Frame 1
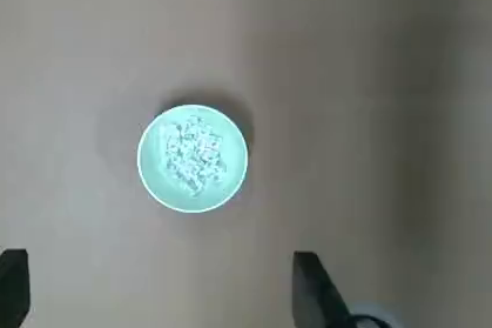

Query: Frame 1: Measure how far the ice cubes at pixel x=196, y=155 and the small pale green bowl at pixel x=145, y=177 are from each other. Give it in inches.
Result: 2.9
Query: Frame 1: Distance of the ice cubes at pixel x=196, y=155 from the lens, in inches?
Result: 23.5
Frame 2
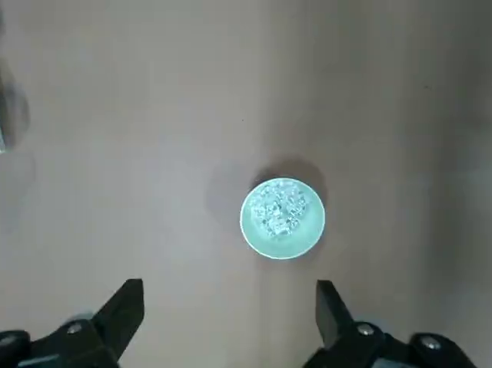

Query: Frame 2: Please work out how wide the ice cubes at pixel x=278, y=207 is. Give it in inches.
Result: 3.7
